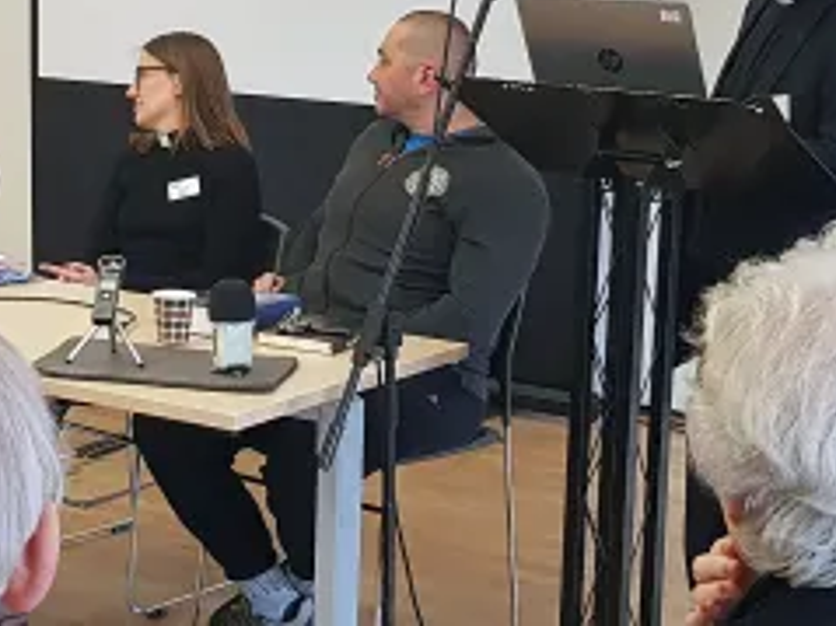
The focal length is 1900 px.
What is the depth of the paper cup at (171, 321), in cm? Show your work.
Endpoints: (175, 289), (175, 346)
Real size ≈ 9.2 cm
Size in pixels = 346 − 289 = 57 px
Depth = focal length × real size / size in pixels = 1900 × 9.2 / 57 = 306.7 cm
